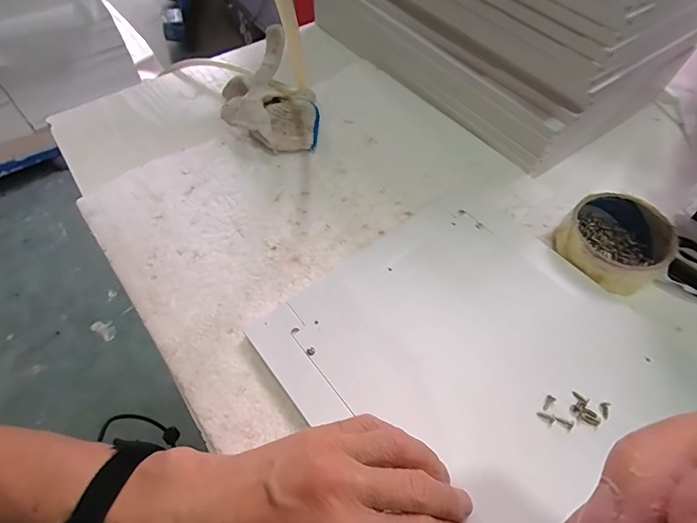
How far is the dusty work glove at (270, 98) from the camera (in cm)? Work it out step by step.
Edge pixels: (273, 24), (273, 152)
Actual span ≈ 14.5 cm
Span in the image = 152 − 24 = 128 px
Focal length ≈ 400 px
Depth = focal length × actual span ÷ span in the image = 400 × 14.5 ÷ 128 = 45.3 cm
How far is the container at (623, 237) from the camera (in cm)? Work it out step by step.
Edge pixels: (575, 206), (664, 274)
Actual span ≈ 9.8 cm
Span in the image = √((664 − 575)² + (274 − 206)²) = 112 px
Depth = focal length × actual span ÷ span in the image = 400 × 9.8 ÷ 112 = 35.0 cm
